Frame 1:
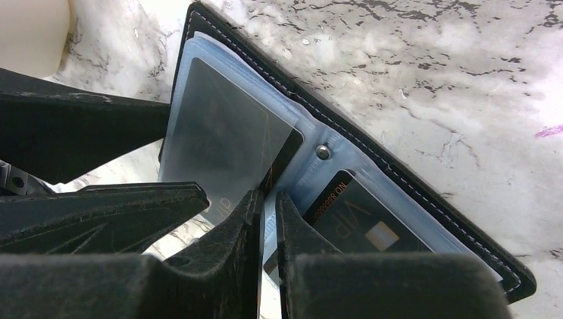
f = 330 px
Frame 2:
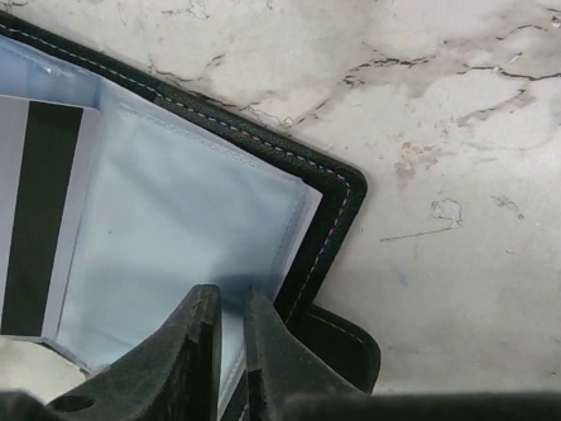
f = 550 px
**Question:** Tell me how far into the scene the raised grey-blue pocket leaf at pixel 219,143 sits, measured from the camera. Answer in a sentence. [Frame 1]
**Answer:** The depth is 14.6 cm.

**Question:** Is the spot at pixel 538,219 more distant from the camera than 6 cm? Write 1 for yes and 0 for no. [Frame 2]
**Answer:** 1

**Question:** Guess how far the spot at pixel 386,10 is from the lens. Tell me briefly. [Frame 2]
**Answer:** 12.2 cm, roughly.

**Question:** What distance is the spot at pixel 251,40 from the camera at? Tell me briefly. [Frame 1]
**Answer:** About 12.8 cm.

